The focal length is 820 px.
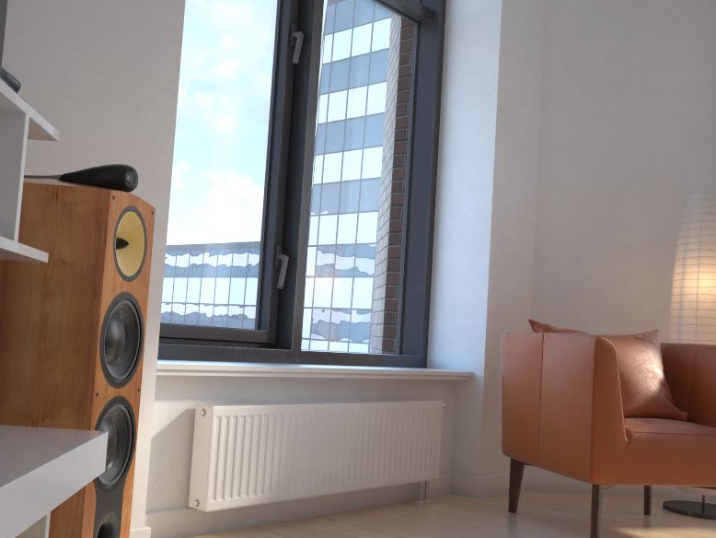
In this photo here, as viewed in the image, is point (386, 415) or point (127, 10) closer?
point (127, 10)

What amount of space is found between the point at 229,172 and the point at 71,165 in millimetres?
1116

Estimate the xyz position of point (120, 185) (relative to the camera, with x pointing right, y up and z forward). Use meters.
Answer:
(-0.55, 0.19, 1.85)

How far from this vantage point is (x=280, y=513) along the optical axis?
10.3 ft

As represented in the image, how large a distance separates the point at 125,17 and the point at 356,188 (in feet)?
5.73

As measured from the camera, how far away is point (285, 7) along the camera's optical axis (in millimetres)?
3633

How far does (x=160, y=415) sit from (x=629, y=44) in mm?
3316

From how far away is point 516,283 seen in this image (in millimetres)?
4280

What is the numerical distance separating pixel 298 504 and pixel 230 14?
203 cm

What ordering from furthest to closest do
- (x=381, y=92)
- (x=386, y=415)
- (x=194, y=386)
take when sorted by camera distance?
(x=381, y=92)
(x=386, y=415)
(x=194, y=386)

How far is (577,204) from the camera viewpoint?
176 inches

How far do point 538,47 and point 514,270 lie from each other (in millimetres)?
1236

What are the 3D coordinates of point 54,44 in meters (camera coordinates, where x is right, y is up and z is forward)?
(-0.86, 0.64, 2.29)

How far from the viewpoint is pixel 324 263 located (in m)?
3.84

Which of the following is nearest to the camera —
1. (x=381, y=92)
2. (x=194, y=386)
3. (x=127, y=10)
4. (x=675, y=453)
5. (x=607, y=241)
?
(x=127, y=10)

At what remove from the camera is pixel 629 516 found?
12.4 ft

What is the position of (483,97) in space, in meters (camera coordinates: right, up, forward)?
(0.64, 0.87, 4.20)

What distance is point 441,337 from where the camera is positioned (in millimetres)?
4210

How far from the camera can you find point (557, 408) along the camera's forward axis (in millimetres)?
3189

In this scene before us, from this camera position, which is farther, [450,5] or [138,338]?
[450,5]

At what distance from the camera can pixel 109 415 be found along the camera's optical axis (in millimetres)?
1825

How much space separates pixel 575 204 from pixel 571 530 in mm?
1812

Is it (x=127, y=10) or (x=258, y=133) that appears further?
(x=258, y=133)
